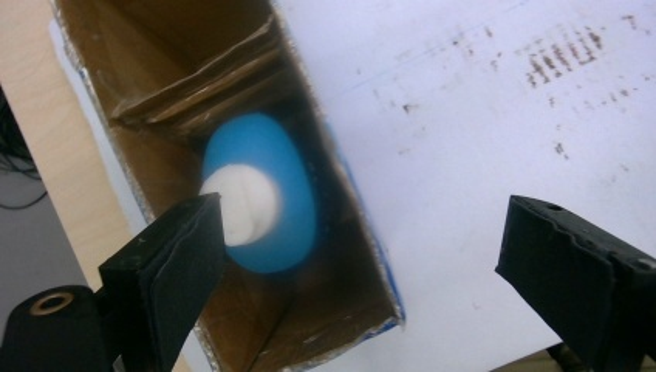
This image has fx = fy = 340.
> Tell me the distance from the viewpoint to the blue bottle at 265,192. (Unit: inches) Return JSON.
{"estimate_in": 5.4}
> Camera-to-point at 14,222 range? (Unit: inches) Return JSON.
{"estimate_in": 43.4}
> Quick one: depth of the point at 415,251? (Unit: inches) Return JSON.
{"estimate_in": 12.5}
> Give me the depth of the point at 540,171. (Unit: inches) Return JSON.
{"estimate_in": 12.1}
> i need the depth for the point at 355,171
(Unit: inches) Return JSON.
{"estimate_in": 12.7}
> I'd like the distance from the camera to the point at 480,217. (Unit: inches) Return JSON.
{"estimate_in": 12.3}
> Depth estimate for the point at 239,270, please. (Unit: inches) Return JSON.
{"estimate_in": 8.9}
